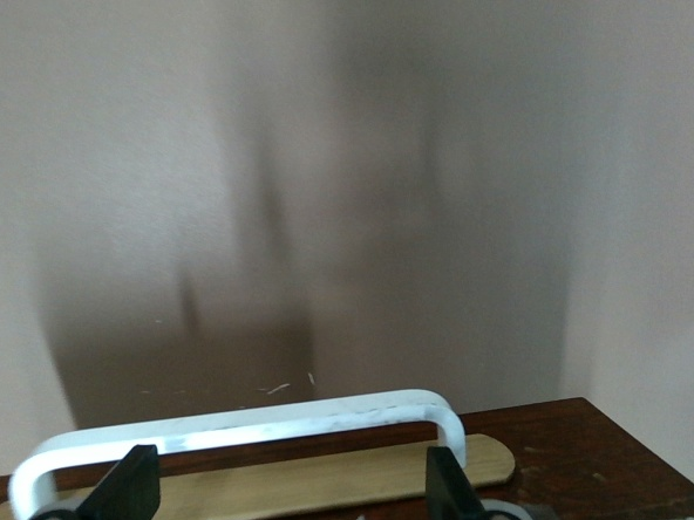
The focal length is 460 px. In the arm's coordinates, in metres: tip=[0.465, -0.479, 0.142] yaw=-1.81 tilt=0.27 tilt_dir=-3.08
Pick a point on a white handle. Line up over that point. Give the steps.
White handle: pixel (385, 409)
Where the gripper would land: (288, 302)
Offset right in the image ≈ 0.035 m
Offset up in the image ≈ 0.012 m, after correcting for the viewing angle (in raw pixels, the point is below the landing spot)
Image right, in the arm's axes = (cos(yaw), sin(yaw)) = (cos(-1.81), sin(-1.81)) = (-0.237, -0.972)
Image up, in the arm's axes = (-sin(yaw), cos(yaw)) = (0.972, -0.237)
Move = offset right × image right + offset up × image up = 0.035 × (-0.237, -0.972) + 0.012 × (0.972, -0.237) = (0.003, -0.037) m
Goal = tip + move = (0.465, -0.479) + (0.003, -0.037) = (0.468, -0.516) m
Distance to move = √(0.003² + (-0.037)²) = 0.037 m
Already lined up (within 0.02 m)? 0.037 ≥ 0.02, so no
